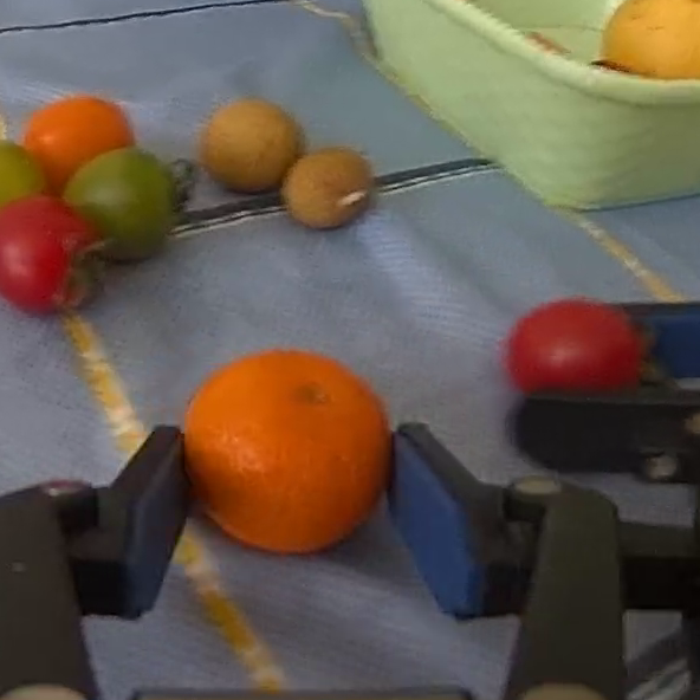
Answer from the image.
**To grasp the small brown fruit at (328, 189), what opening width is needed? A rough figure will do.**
I'd say 25 mm.

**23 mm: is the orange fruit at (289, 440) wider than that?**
Yes

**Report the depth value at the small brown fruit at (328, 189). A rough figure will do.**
About 236 mm from the camera.

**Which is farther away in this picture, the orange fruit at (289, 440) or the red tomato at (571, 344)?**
The red tomato, I'd say.

